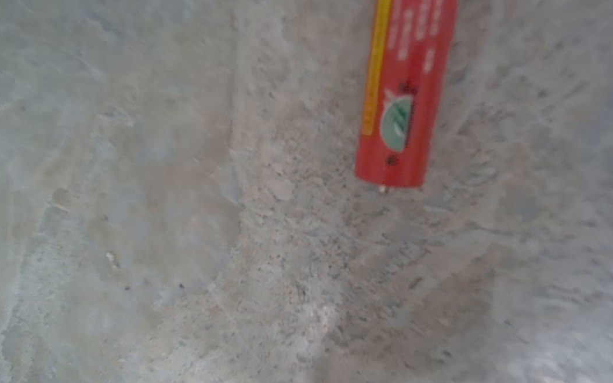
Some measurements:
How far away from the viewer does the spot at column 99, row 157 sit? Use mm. 104 millimeters.
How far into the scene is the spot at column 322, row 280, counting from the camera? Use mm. 92 millimeters.
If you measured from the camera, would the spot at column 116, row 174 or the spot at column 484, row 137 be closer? The spot at column 484, row 137.
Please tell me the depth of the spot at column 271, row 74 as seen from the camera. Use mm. 85 millimeters.
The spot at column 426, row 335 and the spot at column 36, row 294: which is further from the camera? The spot at column 36, row 294.
